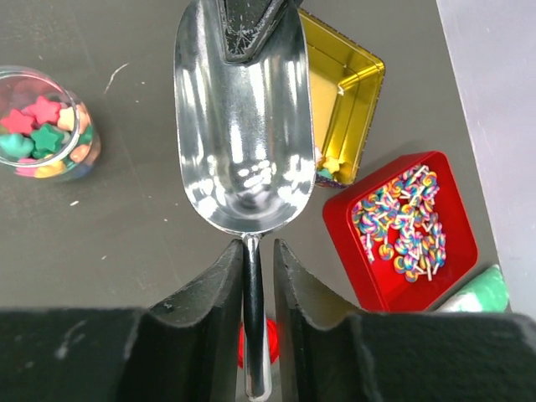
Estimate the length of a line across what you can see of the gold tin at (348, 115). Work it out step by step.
Physical span ~ 17.0 cm
Opposite edges: (341, 34), (355, 177)
Span in pixels = sqrt((355 - 341)**2 + (177 - 34)**2) = 144 px
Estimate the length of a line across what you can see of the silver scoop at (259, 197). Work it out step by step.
Physical span ~ 4.9 cm
Opposite edges: (191, 202), (309, 195)
Span in pixels = sqrt((309 - 191)**2 + (202 - 195)**2) = 118 px
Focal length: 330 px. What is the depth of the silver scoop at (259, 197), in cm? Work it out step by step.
Distance from the camera = focal length * physical span / span in pixels = 330 * 4.9 / 118 = 13.7 cm
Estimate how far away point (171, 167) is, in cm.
36.1
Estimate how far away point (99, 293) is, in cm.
33.4
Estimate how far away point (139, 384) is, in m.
0.03
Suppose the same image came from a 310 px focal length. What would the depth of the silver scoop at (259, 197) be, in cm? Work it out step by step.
Distance from the camera = focal length * physical span / span in pixels = 310 * 4.9 / 118 = 12.9 cm
